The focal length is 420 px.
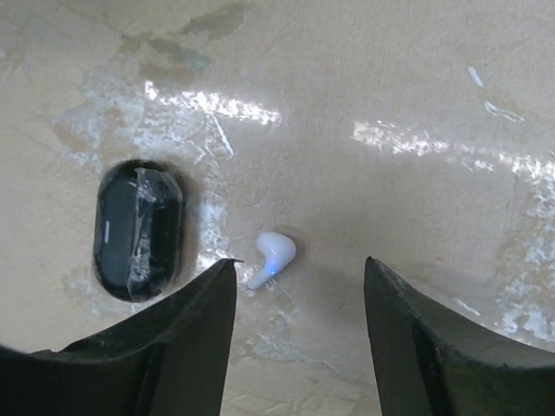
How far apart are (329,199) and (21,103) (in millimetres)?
170

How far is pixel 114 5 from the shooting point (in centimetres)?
20.9

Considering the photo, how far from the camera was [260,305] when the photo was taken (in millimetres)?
201

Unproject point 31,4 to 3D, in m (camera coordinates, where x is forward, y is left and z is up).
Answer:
(0.220, 0.125, 0.103)

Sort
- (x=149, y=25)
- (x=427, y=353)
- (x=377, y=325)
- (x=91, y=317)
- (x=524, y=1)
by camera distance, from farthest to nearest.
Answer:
(x=91, y=317) > (x=149, y=25) > (x=524, y=1) > (x=377, y=325) > (x=427, y=353)

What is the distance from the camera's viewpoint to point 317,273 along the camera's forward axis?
193mm

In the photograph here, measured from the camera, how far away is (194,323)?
0.307 feet

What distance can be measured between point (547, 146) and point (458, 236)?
2.03 inches

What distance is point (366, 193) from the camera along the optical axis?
0.18 metres

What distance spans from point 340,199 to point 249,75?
0.233 feet

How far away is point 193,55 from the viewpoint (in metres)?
0.20

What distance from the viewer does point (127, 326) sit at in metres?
0.09

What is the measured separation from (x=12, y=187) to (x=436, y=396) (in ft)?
0.79

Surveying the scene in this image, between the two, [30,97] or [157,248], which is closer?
[157,248]

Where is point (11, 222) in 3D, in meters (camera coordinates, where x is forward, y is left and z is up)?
(0.234, 0.145, -0.008)

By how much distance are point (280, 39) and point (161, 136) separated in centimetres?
7.3

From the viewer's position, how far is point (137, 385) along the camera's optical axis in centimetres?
6.3

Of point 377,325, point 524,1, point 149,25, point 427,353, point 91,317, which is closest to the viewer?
point 427,353

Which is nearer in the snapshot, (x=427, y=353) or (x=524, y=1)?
(x=427, y=353)

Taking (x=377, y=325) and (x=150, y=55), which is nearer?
(x=377, y=325)

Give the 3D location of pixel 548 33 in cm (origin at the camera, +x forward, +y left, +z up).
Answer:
(16.2, -11.0, 7.1)

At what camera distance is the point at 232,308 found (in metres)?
0.14

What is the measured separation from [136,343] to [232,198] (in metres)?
0.13
